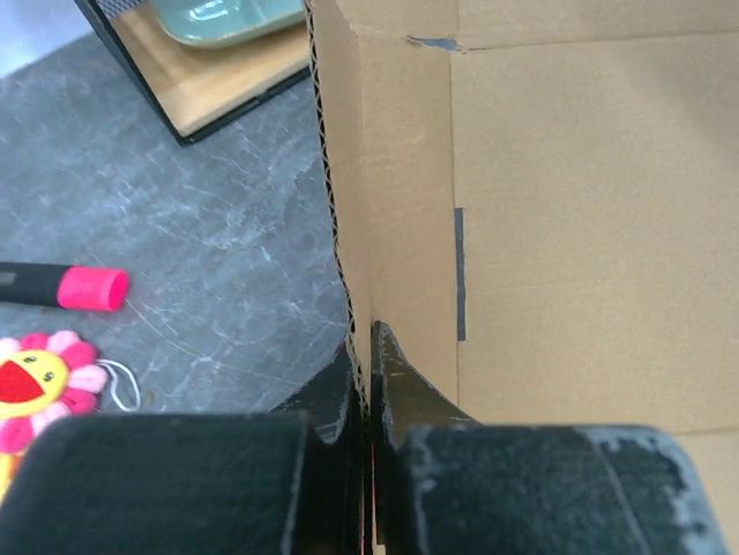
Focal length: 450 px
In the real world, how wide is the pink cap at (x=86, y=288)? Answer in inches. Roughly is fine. roughly 1 in
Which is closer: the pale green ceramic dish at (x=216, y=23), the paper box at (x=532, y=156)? the paper box
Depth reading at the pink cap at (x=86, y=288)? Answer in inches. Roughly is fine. roughly 10 in
